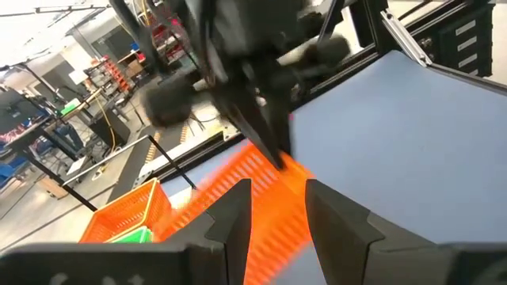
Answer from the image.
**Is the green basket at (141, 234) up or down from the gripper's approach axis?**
Down.

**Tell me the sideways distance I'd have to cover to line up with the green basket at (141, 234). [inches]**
Left: 6.6 in.

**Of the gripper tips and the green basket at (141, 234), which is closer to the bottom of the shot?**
The green basket at (141, 234).

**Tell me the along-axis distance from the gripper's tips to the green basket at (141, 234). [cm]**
~19.1 cm.

